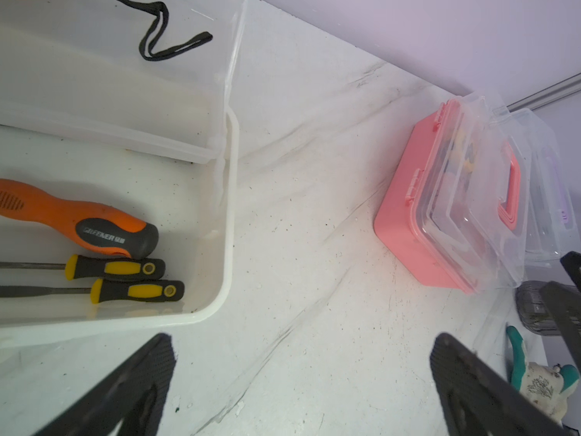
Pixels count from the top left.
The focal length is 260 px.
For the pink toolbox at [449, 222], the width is 22.2 centimetres.
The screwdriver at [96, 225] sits 17.9 centimetres from the camera.
